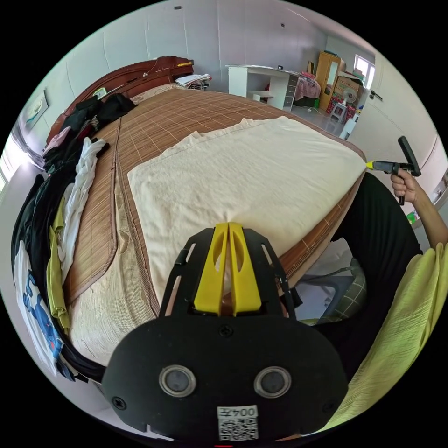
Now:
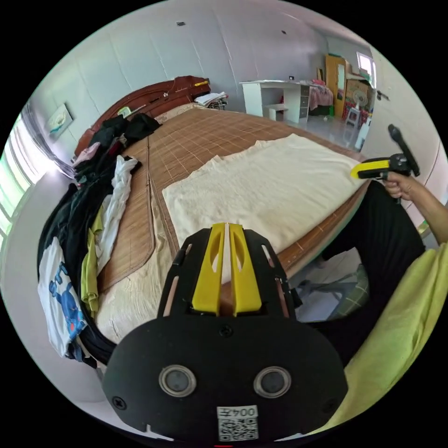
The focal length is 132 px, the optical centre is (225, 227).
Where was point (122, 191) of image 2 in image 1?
[85, 177]
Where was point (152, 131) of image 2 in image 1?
[126, 112]
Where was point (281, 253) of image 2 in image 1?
[287, 252]
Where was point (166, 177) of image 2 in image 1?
[134, 157]
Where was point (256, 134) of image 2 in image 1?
[241, 113]
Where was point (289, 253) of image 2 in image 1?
[294, 253]
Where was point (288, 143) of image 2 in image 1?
[278, 123]
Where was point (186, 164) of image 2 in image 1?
[158, 142]
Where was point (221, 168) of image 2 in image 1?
[200, 145]
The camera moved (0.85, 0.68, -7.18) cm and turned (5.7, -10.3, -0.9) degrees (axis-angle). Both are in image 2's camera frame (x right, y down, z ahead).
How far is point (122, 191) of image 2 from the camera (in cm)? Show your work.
In image 1: (85, 177)
Lens distortion: too large to triangulate
Depth by eye ≈ 44.2 cm
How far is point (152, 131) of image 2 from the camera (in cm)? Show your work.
In image 1: (126, 112)
Lens distortion: too large to triangulate
Depth by eye ≈ 106.3 cm
